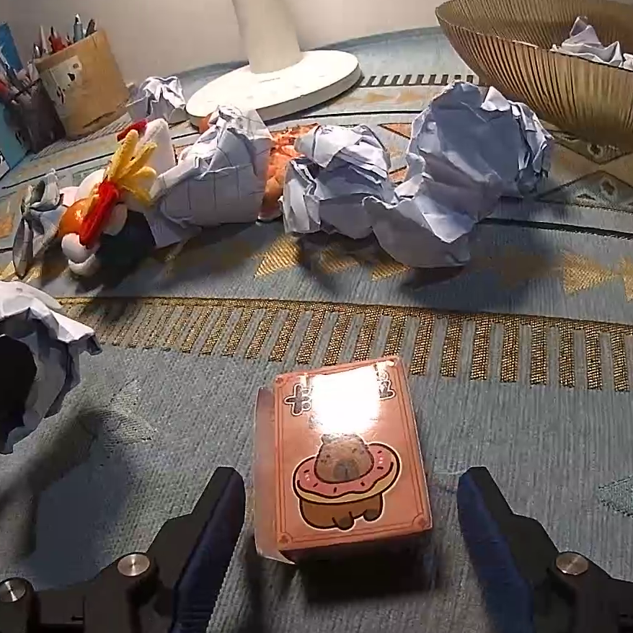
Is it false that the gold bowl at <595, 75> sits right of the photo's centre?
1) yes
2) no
2) no
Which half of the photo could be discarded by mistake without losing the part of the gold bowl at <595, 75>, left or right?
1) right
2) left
2) left
